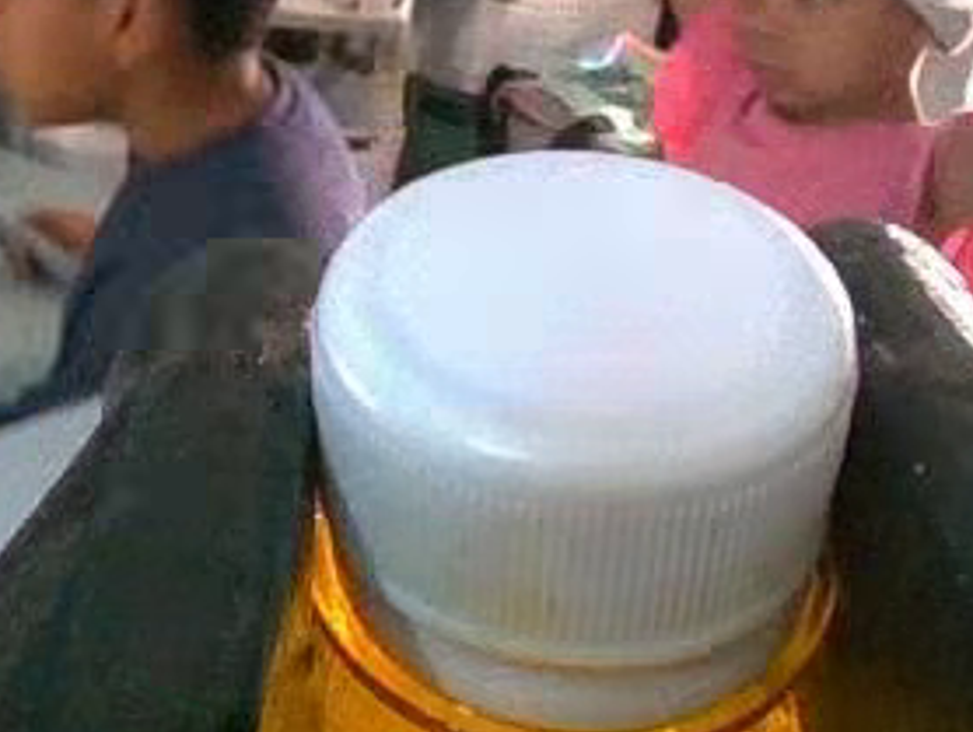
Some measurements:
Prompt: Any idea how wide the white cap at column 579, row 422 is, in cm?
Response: Around 2.5 centimetres across.

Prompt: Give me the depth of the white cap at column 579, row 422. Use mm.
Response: It's 63 millimetres away.

